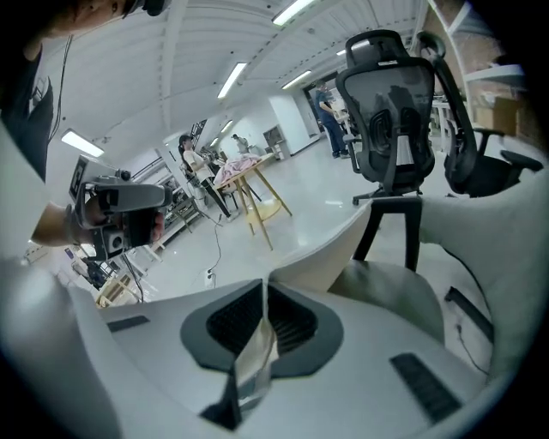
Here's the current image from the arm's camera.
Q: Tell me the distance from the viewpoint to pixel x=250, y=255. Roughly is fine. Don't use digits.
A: one hundred twenty-eight centimetres
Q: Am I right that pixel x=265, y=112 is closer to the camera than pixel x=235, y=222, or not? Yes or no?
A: no
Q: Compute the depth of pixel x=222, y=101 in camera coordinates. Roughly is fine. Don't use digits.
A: three hundred fourteen centimetres
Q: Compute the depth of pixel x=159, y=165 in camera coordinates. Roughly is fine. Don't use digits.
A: two hundred seventy-three centimetres
